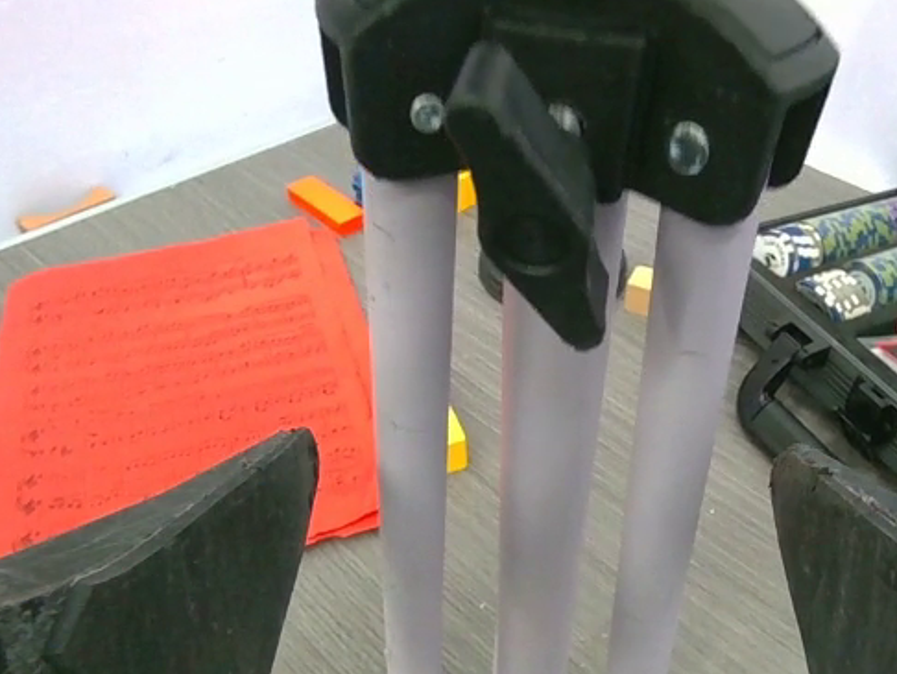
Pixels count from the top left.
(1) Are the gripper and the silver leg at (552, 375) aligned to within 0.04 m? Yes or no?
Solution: yes
